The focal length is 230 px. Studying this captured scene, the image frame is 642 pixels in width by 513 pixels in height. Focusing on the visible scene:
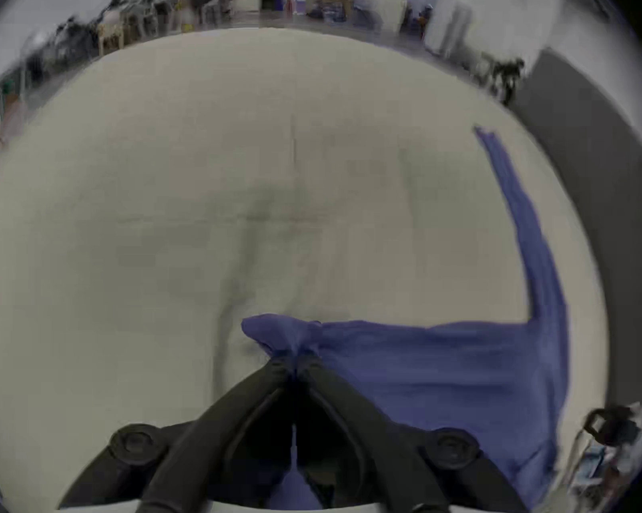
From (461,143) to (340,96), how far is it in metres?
0.259

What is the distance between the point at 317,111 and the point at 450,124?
0.321 m

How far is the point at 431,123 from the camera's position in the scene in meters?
0.363

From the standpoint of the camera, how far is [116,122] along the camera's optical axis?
0.636 feet

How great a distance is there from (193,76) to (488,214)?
0.548m

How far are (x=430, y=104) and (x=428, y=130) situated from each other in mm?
140

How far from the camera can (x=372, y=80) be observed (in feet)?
1.254

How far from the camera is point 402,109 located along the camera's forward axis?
35.2 cm

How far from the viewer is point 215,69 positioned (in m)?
0.289

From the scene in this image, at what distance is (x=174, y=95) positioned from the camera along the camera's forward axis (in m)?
0.237

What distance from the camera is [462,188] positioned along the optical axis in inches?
12.09

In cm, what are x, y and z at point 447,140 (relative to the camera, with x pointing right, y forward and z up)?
(24.2, 35.3, 21.5)

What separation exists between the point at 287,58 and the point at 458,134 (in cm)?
39.4

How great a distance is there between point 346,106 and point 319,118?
0.223 feet

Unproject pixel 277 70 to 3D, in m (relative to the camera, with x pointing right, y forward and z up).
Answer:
(-0.071, 0.320, 0.342)

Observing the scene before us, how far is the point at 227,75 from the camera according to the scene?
0.929 ft

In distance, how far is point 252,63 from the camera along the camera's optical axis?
32.1 centimetres

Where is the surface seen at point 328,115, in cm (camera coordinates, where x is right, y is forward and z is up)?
(1.4, 28.2, 19.9)
